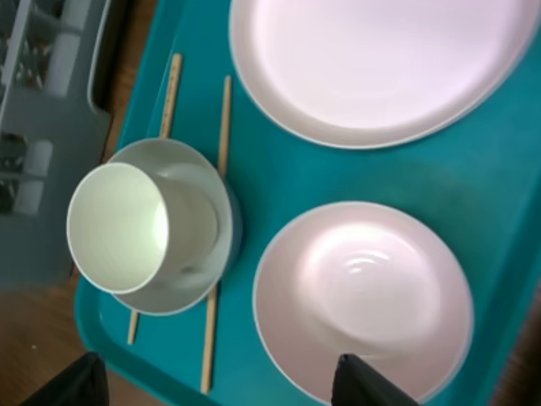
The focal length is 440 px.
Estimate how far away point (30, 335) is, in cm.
42.9
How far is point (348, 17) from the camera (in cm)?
29.5
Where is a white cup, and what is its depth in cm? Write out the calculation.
Pixel: (142, 217)
Edge pixels: (70, 247), (201, 194)
Size in pixels = sqrt((201 - 70)^2 + (247 - 194)^2) = 141 px
Real size ≈ 8.9 cm
Depth = focal length * real size / size in pixels = 440 * 8.9 / 141 = 27.8 cm
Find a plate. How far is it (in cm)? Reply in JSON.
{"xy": [363, 290], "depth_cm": 28.0}
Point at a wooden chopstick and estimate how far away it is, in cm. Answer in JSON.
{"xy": [226, 93], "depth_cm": 33.6}
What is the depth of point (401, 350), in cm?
26.6
